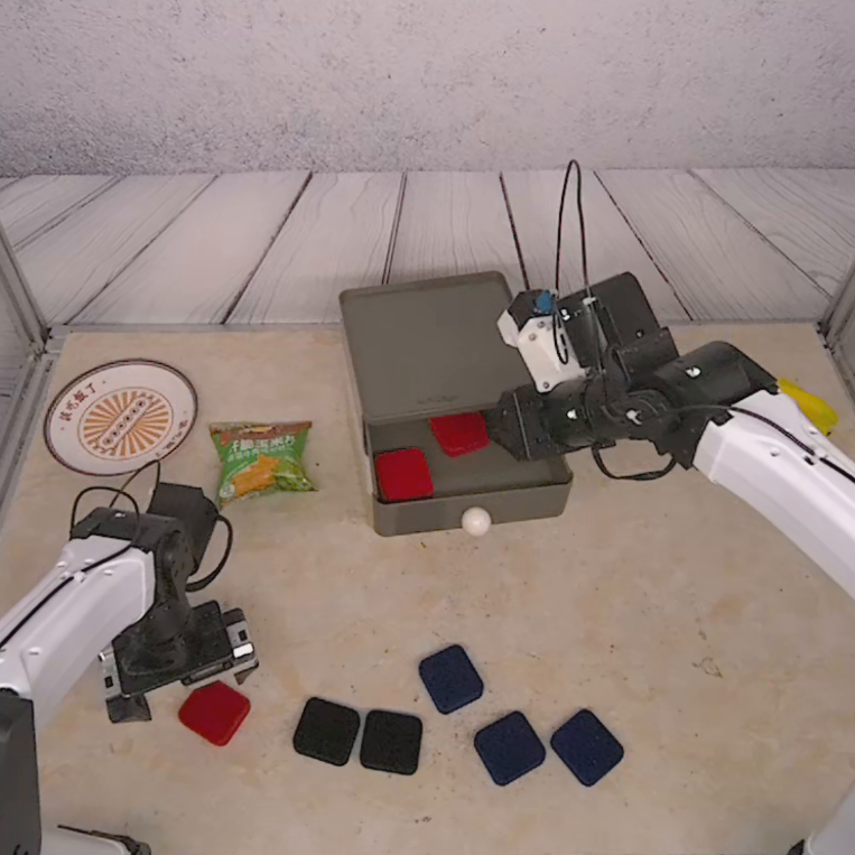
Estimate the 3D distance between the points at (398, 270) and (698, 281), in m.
0.434
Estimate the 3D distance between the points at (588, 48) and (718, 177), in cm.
26.2
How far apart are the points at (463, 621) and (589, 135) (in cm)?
60.6
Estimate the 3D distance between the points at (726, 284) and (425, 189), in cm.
47.2
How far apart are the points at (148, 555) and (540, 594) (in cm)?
51.3
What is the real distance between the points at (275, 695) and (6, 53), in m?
0.770
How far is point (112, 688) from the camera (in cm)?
77.2
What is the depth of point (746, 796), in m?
0.823
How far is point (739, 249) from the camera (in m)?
1.177
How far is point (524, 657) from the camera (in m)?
0.916
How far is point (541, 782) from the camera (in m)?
0.834
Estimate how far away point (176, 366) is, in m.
1.177
